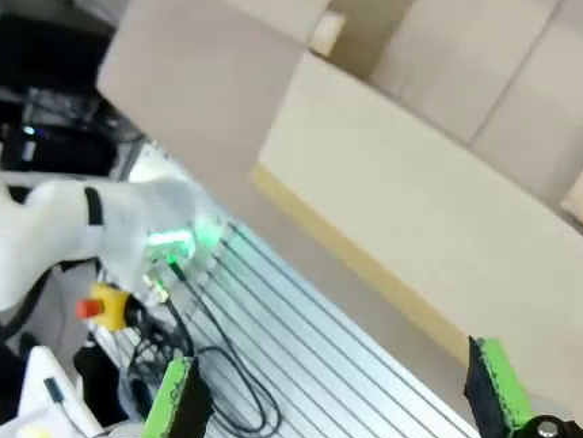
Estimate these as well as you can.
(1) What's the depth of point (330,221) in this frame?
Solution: Around 14.6 inches.
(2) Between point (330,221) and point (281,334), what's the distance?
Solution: Roughly 13.9 inches.
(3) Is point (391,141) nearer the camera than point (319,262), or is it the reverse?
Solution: Point (391,141) is the nearer one.
